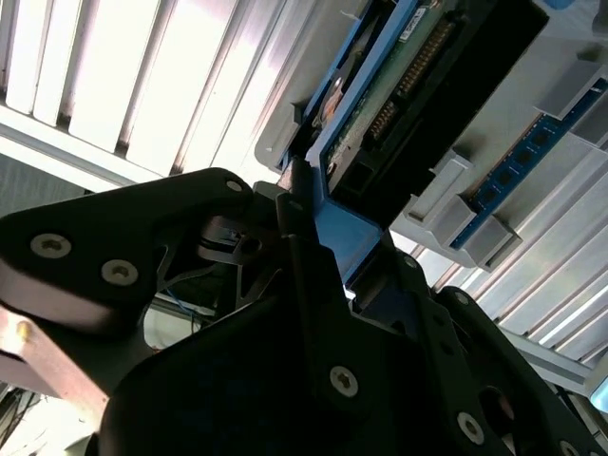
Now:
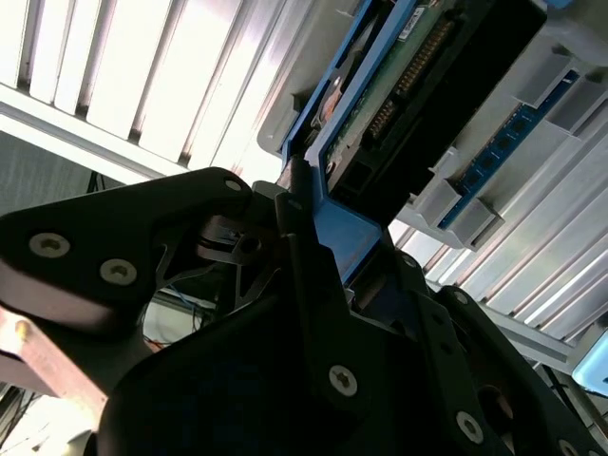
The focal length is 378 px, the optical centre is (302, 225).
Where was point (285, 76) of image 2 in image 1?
[285, 83]
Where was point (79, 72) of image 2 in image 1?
[60, 79]
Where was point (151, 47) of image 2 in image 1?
[138, 52]
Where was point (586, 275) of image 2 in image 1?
[606, 295]
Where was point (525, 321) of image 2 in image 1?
[540, 342]
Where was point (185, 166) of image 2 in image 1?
hidden
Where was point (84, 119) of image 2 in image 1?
[66, 130]
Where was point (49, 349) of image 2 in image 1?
on the gripper
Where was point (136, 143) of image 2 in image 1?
[123, 157]
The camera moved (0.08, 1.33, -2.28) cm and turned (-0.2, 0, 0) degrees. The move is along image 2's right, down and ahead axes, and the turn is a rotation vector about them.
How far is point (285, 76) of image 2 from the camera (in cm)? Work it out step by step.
In image 1: (285, 83)
Lens distortion: small
Corrected for the turn = (285, 83) rotated by (0.2, 0, 0) degrees = (285, 81)
Shift in y = 81 - 76 = 5 px, too small to triangulate
Depth: about 26.5 cm
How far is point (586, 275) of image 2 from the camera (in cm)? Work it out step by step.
In image 1: (606, 295)
Lens distortion: small
Corrected for the turn = (606, 295) rotated by (0.2, 0, 0) degrees = (606, 294)
Shift in x = 606 - 586 = 20 px
Pixels from centre = 606 - 302 = 304 px
Depth = (focal length * move right - pixels from centre * move ahead) / shift = (378 * 0.08 - 304 * (-2.28)) / 20 = (30.24 - (-693.12)) / 20 = 723.36 / 20 = 36.2 cm
